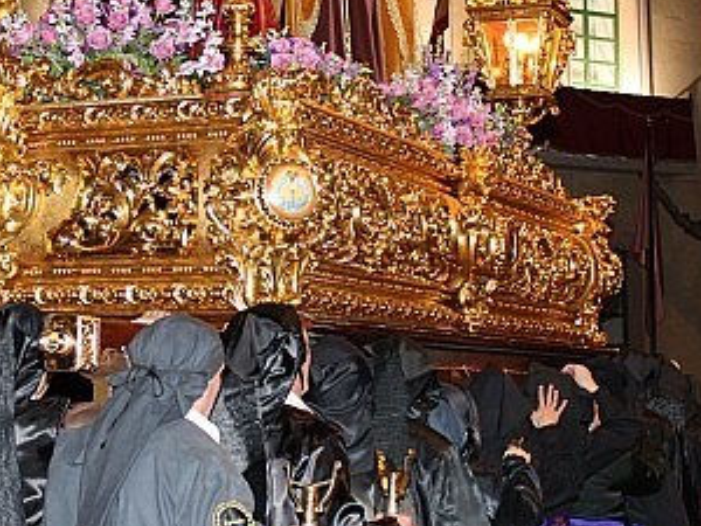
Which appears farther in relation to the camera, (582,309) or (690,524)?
(582,309)

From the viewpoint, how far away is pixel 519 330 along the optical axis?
954 cm

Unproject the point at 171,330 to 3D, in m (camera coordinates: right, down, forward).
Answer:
(-0.41, 0.16, 4.20)

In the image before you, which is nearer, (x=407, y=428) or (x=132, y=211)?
(x=407, y=428)

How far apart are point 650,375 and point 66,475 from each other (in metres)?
4.49

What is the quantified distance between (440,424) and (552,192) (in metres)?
4.02

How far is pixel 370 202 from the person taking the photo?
7.58 meters

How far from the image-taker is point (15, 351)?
529cm

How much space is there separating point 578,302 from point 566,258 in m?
0.38

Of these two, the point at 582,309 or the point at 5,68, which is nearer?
the point at 5,68

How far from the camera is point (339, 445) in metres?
5.17

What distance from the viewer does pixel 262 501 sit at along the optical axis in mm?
5067

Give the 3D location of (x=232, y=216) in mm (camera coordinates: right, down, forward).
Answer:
(-444, -176, 6868)

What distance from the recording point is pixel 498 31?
10.5 m

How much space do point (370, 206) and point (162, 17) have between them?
119 cm

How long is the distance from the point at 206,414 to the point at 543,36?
21.3 ft

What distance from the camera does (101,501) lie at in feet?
13.9

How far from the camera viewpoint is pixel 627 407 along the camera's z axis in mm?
7987

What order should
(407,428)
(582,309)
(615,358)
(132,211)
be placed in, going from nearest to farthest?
1. (407,428)
2. (132,211)
3. (615,358)
4. (582,309)

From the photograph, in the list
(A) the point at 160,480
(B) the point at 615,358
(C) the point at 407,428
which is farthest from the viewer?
(B) the point at 615,358

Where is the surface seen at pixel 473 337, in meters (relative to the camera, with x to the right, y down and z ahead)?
(0.58, 0.35, 8.70)

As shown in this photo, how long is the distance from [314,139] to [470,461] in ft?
4.61

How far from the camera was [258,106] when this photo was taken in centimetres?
690
